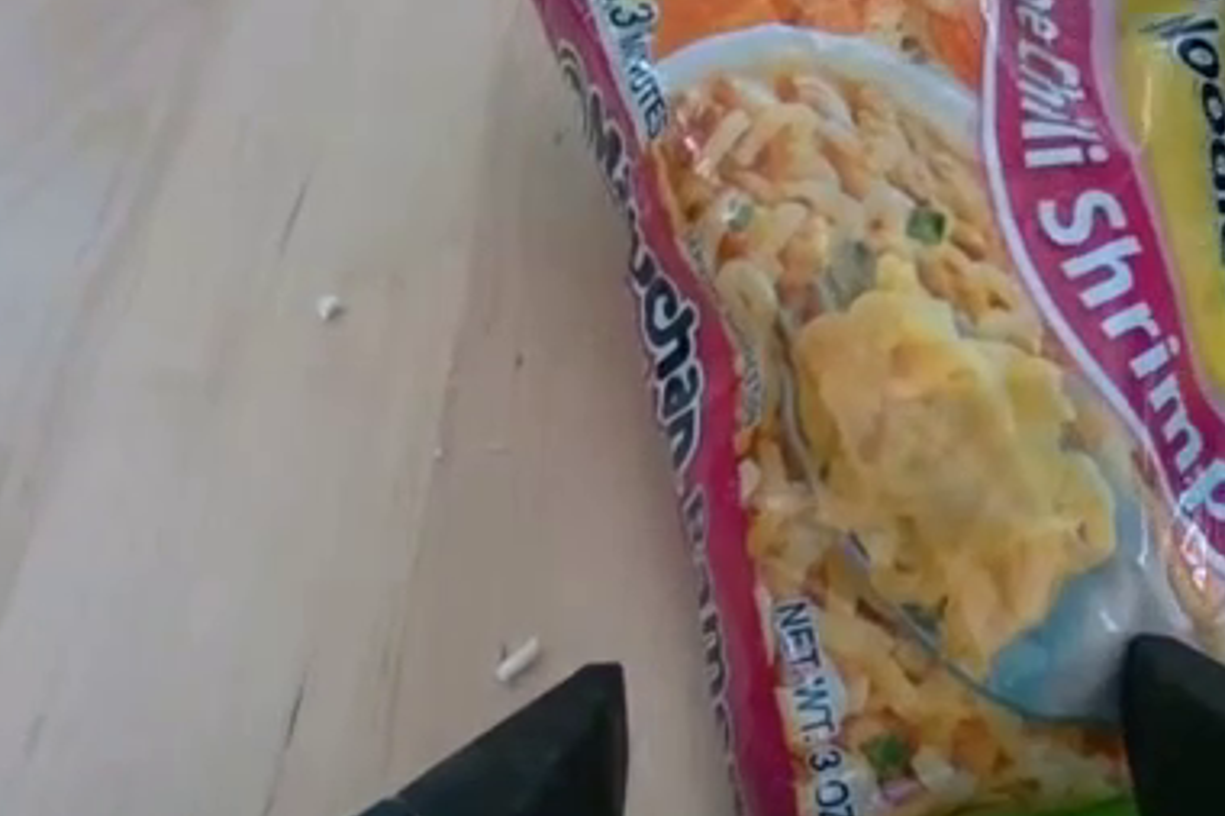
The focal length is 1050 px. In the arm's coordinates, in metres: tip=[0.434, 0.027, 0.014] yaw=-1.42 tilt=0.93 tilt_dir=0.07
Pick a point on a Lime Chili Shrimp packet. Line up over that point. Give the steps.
Lime Chili Shrimp packet: pixel (1065, 362)
Going straight down, the gripper lands at: (863, 722)
Offset right in the image ≈ 0.018 m
Offset up in the image ≈ 0.030 m
Image right, in the arm's axes = (cos(yaw), sin(yaw)) = (cos(-1.42), sin(-1.42)) = (0.150, -0.989)
Image up, in the arm's axes = (-sin(yaw), cos(yaw)) = (0.989, 0.150)
Move = offset right * image right + offset up * image up = 0.018 * (0.150, -0.989) + 0.030 * (0.989, 0.150) = (0.032, -0.013) m
Target = tip + move = (0.434, 0.027) + (0.032, -0.013) = (0.466, 0.014) m
Length of the move = sqrt(0.032^2 + (-0.013)^2) = 0.035 m
Lined up before moving (within 0.02 m)? 0.035 >= 0.02, so no
